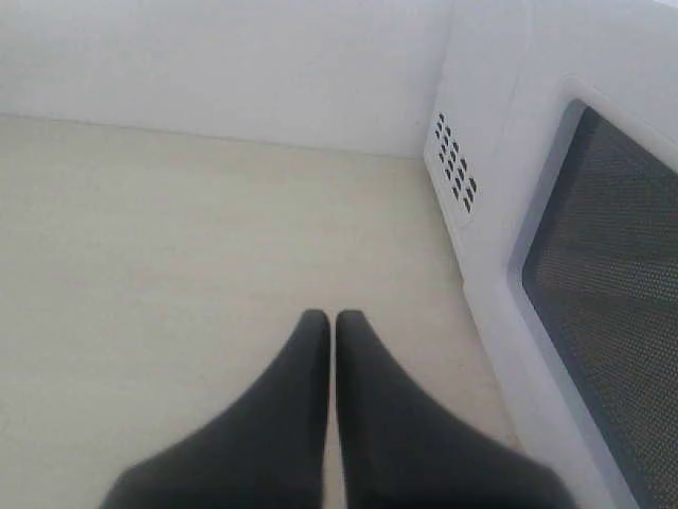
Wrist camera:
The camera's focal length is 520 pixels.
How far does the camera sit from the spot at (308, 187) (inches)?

23.5 inches

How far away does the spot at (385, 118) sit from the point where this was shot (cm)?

65.6 centimeters

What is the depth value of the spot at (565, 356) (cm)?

30.4 centimeters

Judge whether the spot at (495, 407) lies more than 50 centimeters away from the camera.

no

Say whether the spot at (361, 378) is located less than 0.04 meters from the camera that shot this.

no

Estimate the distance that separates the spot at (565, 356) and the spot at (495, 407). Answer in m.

0.074 meters

